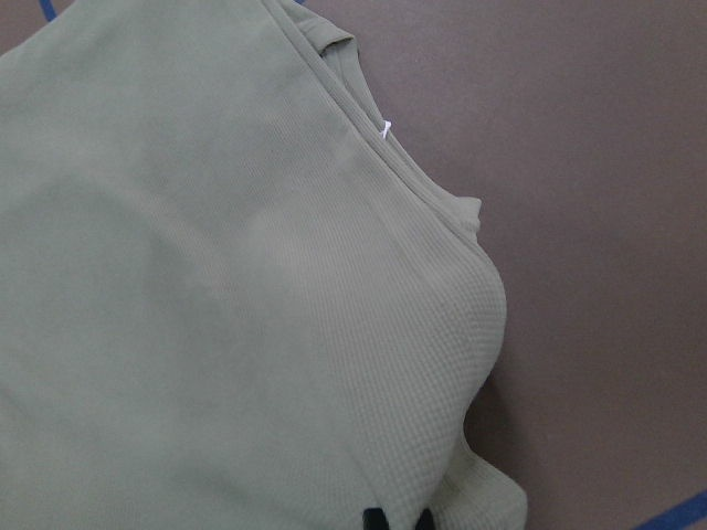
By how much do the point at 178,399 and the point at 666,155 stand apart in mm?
311

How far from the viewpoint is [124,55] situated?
372mm

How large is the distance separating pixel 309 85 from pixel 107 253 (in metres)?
0.17

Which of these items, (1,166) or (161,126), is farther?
(1,166)

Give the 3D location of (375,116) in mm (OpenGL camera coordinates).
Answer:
(13, 95, -331)

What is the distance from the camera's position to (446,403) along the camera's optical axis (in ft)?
0.66

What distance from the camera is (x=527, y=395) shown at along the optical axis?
271 mm

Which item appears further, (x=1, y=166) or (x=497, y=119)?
(x=1, y=166)

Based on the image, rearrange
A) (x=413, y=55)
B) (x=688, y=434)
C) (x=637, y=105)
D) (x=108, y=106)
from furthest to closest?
1. (x=108, y=106)
2. (x=413, y=55)
3. (x=637, y=105)
4. (x=688, y=434)

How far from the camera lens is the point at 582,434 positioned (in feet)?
0.85

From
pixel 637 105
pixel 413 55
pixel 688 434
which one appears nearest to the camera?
pixel 688 434

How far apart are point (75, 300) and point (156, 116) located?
0.14 m

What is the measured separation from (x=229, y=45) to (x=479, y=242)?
219 millimetres

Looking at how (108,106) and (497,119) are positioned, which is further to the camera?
(108,106)

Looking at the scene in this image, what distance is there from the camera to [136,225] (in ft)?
1.10

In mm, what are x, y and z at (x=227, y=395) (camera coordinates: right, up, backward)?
(-72, -75, -287)

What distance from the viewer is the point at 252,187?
0.32 meters

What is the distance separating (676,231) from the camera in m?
0.27

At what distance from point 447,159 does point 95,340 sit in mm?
252

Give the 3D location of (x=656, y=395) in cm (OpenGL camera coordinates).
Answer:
(15.1, -6.6, -25.5)

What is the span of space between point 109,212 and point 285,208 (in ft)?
0.42

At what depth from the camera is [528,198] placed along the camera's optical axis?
0.30 m

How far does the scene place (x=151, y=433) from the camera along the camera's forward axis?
0.981 feet
